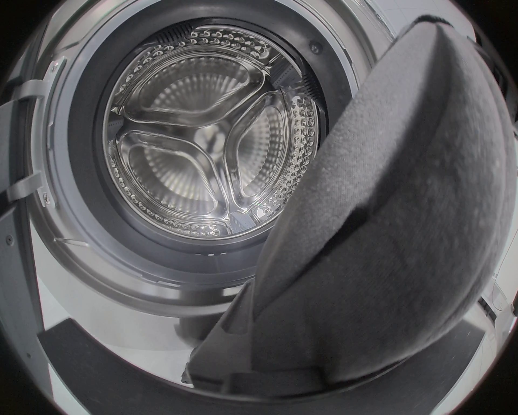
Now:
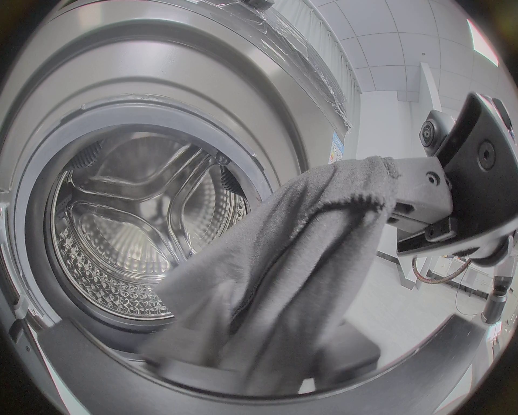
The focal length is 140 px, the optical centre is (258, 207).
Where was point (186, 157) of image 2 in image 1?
[244, 93]
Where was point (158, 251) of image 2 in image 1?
[208, 187]
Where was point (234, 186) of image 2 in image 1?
[314, 89]
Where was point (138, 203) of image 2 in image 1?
[193, 133]
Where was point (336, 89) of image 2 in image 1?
out of view
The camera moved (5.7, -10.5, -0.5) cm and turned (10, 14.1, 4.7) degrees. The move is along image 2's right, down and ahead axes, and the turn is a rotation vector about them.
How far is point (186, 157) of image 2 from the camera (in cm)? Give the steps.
In image 1: (244, 93)
Lens distortion: too large to triangulate
Depth ≈ 34.7 cm
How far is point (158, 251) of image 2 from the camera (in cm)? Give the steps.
In image 1: (208, 187)
Lens distortion: too large to triangulate
Depth ≈ 34.5 cm
